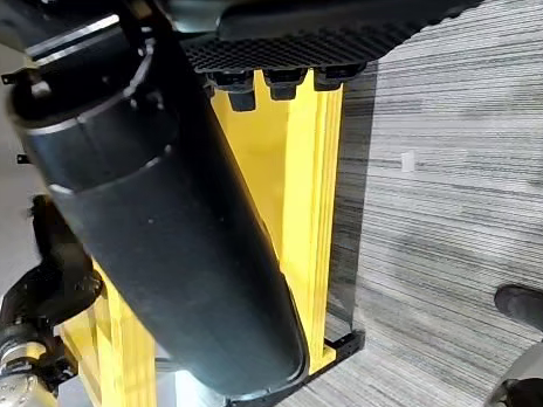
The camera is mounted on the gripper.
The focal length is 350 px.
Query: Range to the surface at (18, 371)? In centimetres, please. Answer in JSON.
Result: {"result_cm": 36.9}
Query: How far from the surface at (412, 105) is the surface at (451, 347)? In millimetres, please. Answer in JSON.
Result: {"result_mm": 500}
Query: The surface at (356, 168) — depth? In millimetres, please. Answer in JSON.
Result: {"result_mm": 846}
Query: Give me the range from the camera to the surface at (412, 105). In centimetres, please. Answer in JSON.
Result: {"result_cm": 73.4}
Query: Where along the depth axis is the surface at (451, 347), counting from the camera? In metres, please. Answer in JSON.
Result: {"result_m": 0.750}
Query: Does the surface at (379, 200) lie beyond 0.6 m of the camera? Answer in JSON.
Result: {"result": true}
